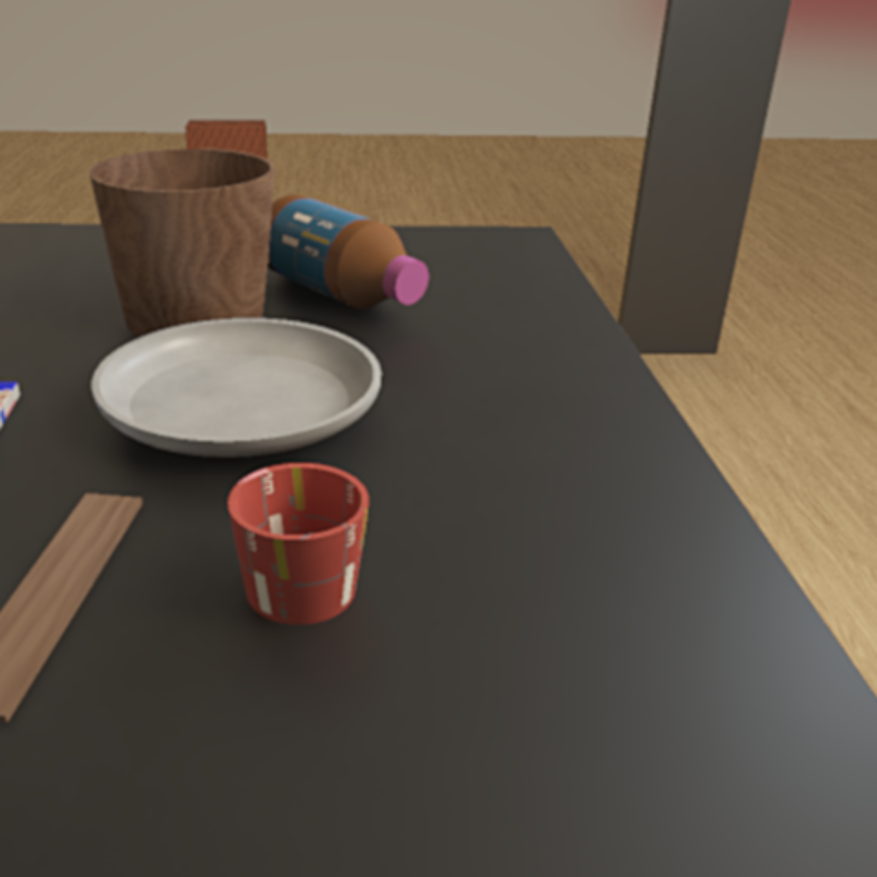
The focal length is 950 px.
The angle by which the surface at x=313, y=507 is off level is 84°.
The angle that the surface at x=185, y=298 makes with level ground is 83°.
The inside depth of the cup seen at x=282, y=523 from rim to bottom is 4 cm.
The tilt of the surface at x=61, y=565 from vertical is 90°.
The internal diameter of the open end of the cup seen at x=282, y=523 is 5 cm.
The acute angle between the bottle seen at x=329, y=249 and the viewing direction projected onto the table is 46°.
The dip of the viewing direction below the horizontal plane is 29°.
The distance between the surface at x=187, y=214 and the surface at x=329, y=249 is 12 cm.
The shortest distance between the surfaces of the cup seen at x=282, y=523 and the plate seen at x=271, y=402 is 7 cm.
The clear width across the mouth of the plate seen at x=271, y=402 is 15 cm.
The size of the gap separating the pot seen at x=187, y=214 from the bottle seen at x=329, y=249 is 3 cm.
